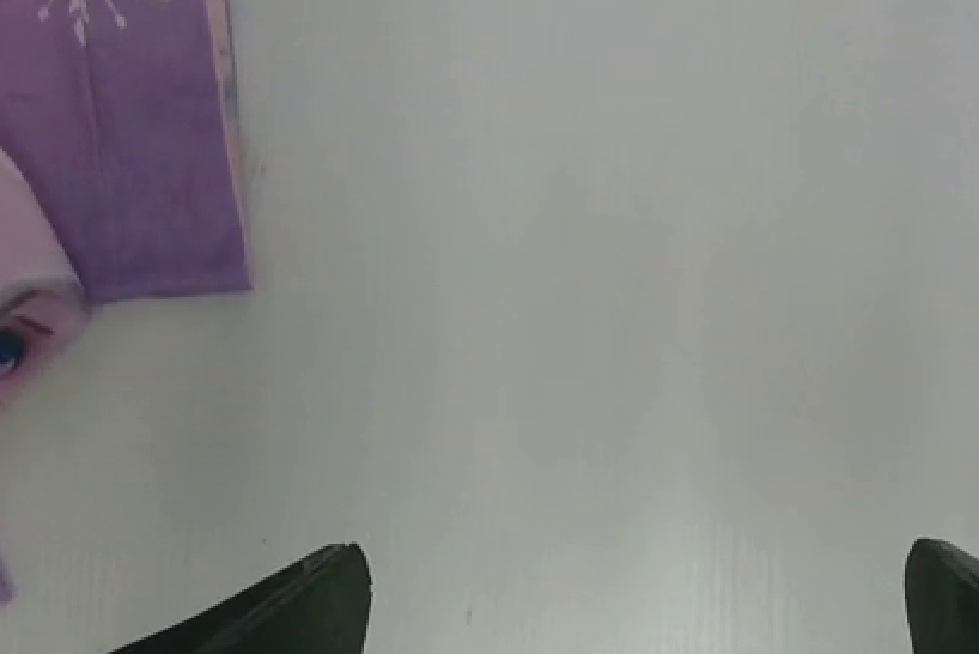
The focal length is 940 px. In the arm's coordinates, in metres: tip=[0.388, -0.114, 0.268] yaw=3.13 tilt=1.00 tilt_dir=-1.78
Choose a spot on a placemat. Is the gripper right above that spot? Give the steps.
Placemat: pixel (89, 85)
Going straight down, the gripper lands at: (463, 548)
Gap right in the image ≈ -0.145 m
Gap up in the image ≈ 0.175 m
Image right, in the arm's axes = (cos(yaw), sin(yaw)) = (cos(3.13), sin(3.13)) = (-1.000, 0.012)
Image up, in the arm's axes = (-sin(yaw), cos(yaw)) = (-0.012, -1.000)
Move = gap right × image right + gap up × image up = -0.145 × (-1.000, 0.012) + 0.175 × (-0.012, -1.000) = (0.143, -0.177) m
New position = tip + move = (0.388, -0.114) + (0.143, -0.177) = (0.531, -0.291) m
Distance to move = √(0.143² + (-0.177)²) = 0.228 m
Lined up (within 0.02 m)? 0.228 ≥ 0.02, so no
